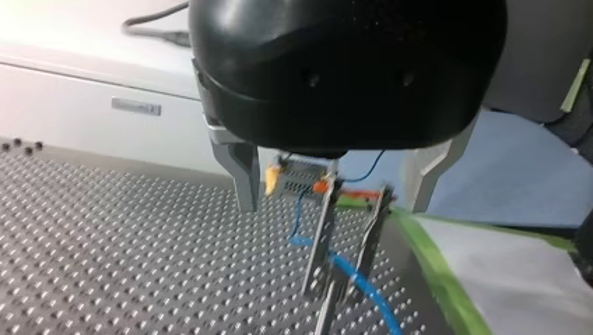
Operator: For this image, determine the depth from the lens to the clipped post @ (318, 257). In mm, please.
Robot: 207
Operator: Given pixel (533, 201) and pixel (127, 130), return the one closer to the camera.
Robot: pixel (533, 201)
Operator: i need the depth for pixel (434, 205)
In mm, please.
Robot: 751
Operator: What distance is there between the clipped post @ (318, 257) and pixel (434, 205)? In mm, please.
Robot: 589
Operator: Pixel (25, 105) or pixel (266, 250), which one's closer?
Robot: pixel (266, 250)
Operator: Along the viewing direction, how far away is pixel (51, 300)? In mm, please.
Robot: 325
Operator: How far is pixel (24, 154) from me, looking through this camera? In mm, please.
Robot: 581
